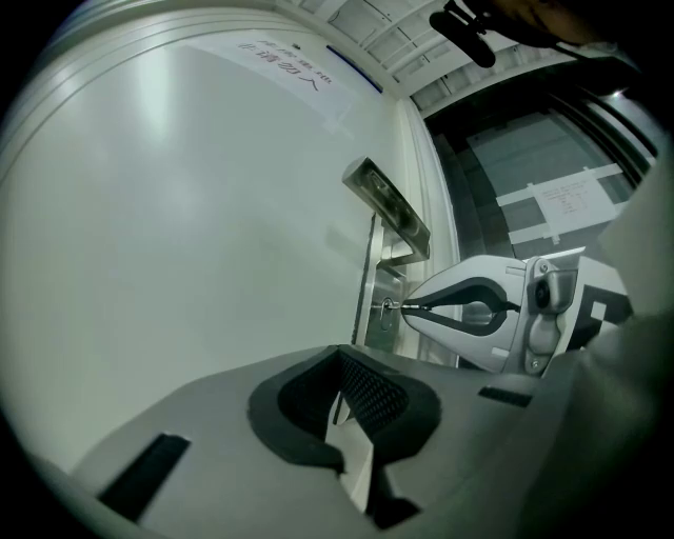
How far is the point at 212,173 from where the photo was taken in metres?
0.094

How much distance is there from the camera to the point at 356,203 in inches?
7.53

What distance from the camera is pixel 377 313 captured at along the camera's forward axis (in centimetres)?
16.8

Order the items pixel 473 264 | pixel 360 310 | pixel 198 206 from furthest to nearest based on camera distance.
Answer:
pixel 360 310
pixel 473 264
pixel 198 206

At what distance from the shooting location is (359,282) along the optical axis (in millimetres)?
173

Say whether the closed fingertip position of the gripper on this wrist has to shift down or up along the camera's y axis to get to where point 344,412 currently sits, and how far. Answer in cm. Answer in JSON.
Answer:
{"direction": "down", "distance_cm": 9.5}

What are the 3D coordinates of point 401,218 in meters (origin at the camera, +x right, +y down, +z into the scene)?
(0.054, -0.043, 0.128)

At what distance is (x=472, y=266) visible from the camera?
0.115 metres

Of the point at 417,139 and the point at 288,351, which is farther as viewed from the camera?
the point at 417,139

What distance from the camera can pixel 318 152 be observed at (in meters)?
0.166

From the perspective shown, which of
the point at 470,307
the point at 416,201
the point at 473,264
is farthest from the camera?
the point at 470,307

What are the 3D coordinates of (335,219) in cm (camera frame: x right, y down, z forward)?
(-0.4, -5.3, 16.6)

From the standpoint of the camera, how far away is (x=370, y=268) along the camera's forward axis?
18.0 centimetres

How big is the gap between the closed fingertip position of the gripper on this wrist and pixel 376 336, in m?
0.066

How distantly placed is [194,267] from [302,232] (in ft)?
0.294

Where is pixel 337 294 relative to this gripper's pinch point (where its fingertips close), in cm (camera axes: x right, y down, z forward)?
(-0.9, -2.8, 4.3)

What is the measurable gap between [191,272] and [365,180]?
13.3 centimetres

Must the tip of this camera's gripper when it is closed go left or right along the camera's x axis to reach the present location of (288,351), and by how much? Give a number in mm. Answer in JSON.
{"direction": "left", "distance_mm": 48}

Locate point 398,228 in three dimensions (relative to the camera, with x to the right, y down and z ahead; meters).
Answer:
(0.054, -0.036, 0.136)

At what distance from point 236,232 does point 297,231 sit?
0.167 ft

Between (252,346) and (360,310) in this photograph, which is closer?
(252,346)

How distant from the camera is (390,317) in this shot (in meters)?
0.180

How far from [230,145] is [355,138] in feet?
0.669

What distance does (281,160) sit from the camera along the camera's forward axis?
0.134 metres

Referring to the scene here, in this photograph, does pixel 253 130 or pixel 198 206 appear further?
pixel 253 130

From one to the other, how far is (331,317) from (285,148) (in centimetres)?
17.7

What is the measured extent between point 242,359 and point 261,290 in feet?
0.171
